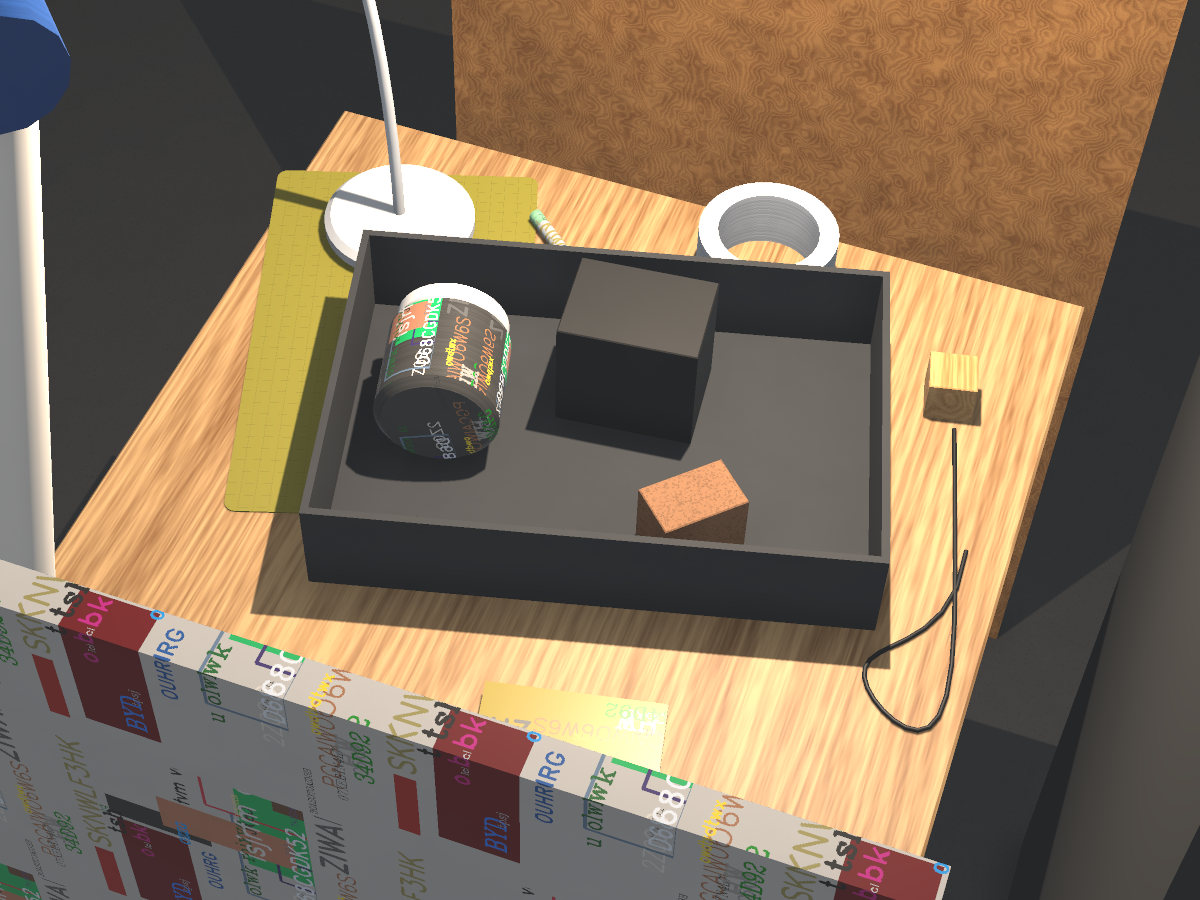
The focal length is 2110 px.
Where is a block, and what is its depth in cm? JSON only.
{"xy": [951, 386], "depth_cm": 149.8}
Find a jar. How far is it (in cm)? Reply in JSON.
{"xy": [444, 371], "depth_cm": 142.0}
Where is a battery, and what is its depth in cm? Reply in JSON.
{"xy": [546, 228], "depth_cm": 162.1}
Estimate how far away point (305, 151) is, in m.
2.83
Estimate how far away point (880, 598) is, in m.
1.38
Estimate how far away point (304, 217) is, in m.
1.64
